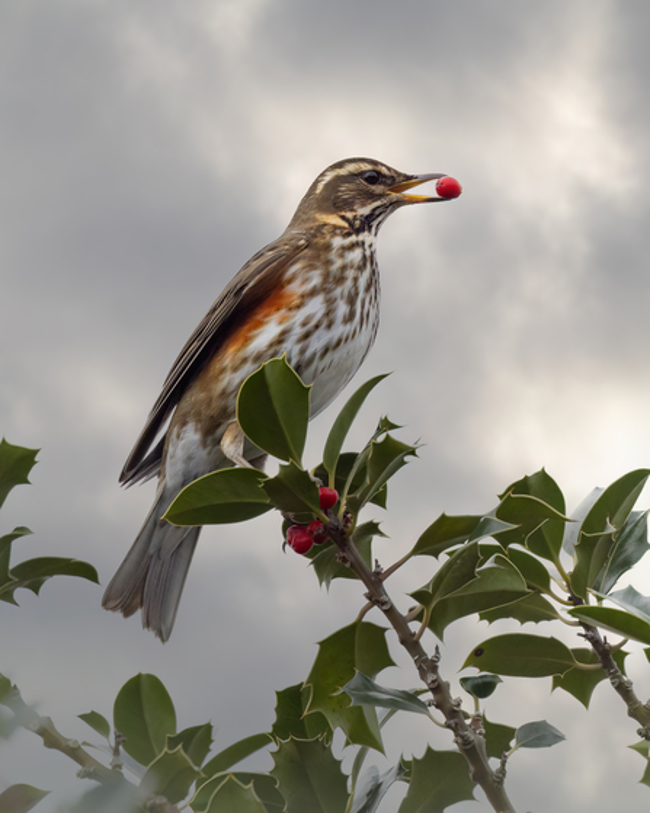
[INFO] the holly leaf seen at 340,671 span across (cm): 3.2
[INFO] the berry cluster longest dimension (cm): 2.9
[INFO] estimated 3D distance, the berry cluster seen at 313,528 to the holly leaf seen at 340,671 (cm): 5.4
